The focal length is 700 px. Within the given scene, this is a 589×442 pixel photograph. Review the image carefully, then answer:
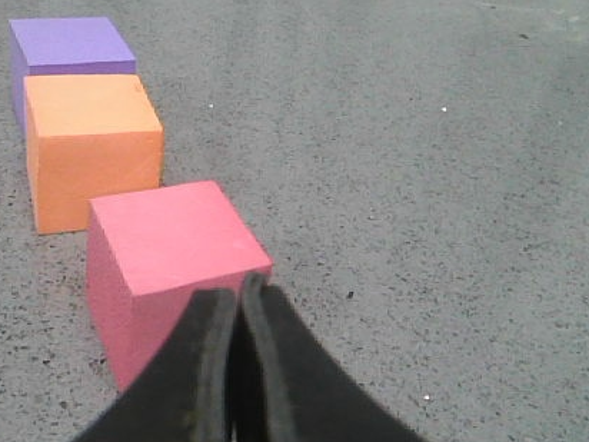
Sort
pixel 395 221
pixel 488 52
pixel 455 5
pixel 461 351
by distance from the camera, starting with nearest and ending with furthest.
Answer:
pixel 461 351
pixel 395 221
pixel 488 52
pixel 455 5

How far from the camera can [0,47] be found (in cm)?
49.1

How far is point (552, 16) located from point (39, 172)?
0.623 metres

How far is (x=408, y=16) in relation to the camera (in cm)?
69.3

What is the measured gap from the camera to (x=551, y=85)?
2.028 feet

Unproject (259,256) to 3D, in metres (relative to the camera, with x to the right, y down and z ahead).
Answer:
(-0.014, 0.014, 0.279)

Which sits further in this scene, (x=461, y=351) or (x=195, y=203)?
(x=461, y=351)

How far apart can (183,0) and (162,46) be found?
0.103 meters

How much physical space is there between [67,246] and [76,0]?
12.61 inches

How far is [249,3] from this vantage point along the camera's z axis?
0.647m

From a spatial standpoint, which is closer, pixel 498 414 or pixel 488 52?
pixel 498 414

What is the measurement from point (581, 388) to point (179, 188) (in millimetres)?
206

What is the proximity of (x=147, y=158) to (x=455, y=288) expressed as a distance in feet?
0.571

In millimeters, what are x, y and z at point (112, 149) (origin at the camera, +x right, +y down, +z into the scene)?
(-88, -34, 330)

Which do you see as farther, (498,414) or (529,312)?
(529,312)

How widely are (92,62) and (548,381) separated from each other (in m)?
0.282

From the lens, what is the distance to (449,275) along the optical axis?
38.9 cm

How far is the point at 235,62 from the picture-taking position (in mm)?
545

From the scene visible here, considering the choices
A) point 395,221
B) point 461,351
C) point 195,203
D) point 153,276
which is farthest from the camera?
point 395,221

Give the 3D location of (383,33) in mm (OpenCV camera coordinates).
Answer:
(82, -172, 645)

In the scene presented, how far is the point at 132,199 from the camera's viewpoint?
0.290 metres

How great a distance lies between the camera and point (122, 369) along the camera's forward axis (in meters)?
0.277

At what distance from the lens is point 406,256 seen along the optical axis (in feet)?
1.292
